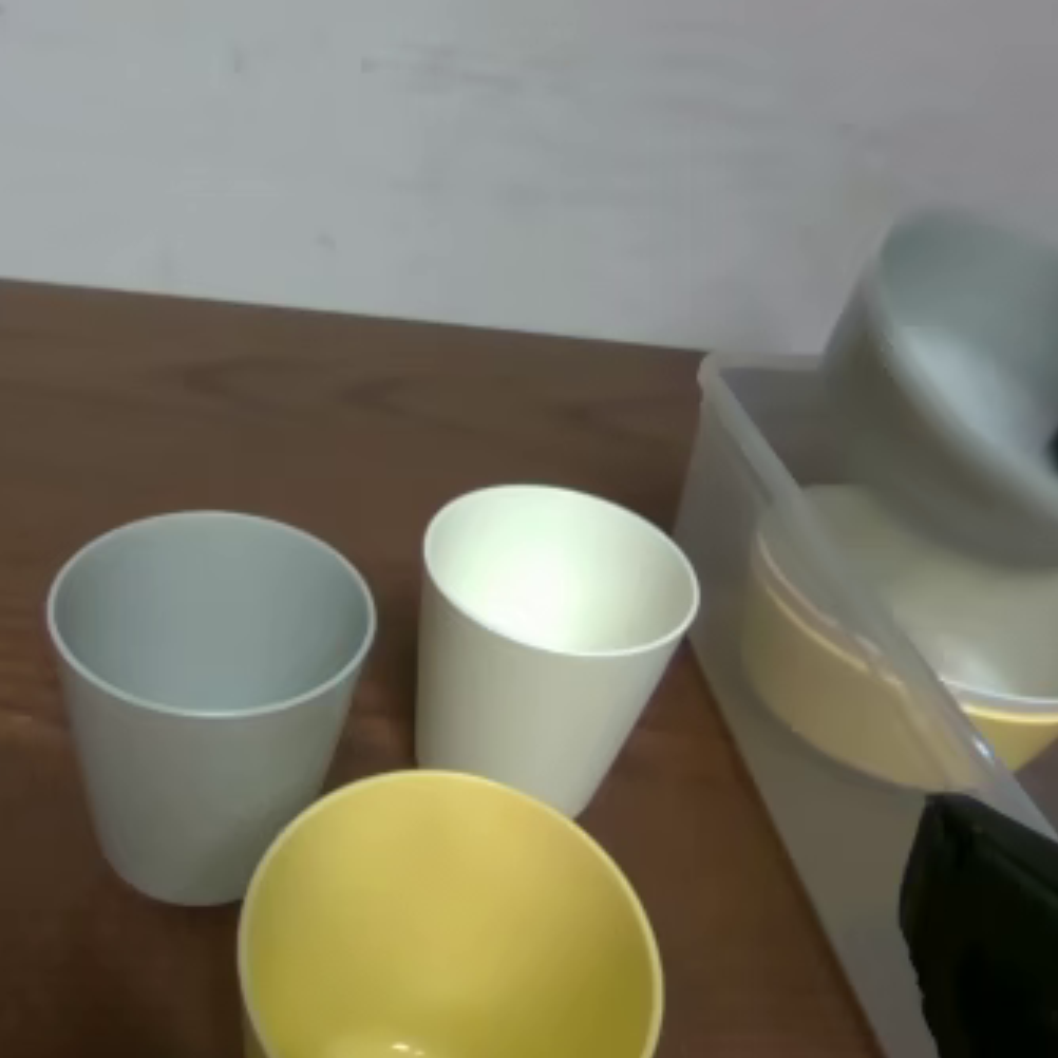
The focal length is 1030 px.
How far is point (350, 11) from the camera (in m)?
0.514
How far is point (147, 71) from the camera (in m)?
0.526
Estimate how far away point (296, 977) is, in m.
0.211
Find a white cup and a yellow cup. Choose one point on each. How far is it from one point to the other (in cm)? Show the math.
White cup: at (559, 590), depth ~ 32.2 cm
Yellow cup: at (445, 936), depth ~ 22.6 cm
Gap across the image ~ 7.8 cm
Depth gap = 32.2 - 22.6 = 9.6 cm
Distance = sqrt(gap across the image**2 + depth gap**2) = sqrt(7.8**2 + 9.6**2) = 12.4 cm
